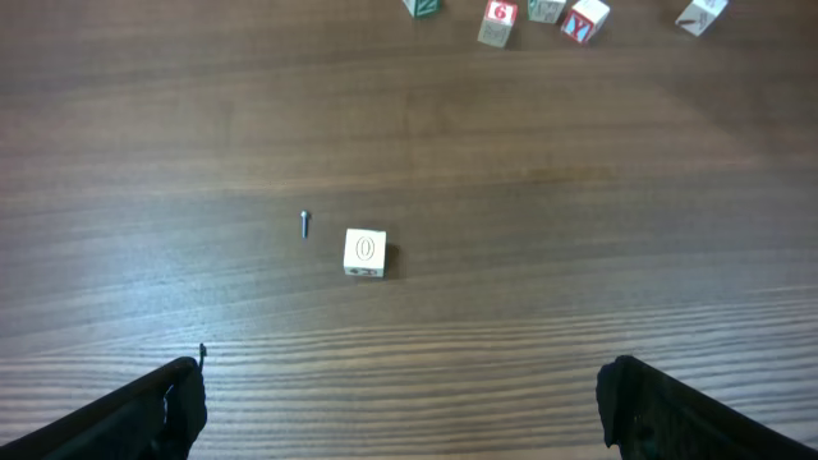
<question>Lateral shift needed to align the end effector with the tiny screw at <304, 212> (metres)?</question>
<answer>Left: 0.088 m</answer>
<question>left or right of the jaws: the block at <364, 248></question>
<answer>Left</answer>
<question>Distance from the jaw tips to the block at <364, 248> along the approach axis (metres)?</question>
<answer>0.208 m</answer>
